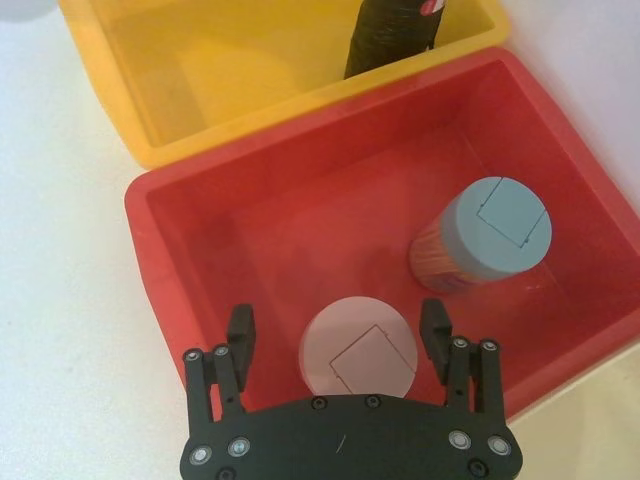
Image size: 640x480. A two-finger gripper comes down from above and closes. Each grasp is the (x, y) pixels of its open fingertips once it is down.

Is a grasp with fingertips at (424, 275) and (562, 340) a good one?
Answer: No

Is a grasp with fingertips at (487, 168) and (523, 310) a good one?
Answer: Yes

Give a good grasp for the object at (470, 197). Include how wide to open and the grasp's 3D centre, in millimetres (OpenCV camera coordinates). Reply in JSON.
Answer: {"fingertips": [[439, 187], [510, 296]], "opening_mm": 70, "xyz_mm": [83, 0, 214]}

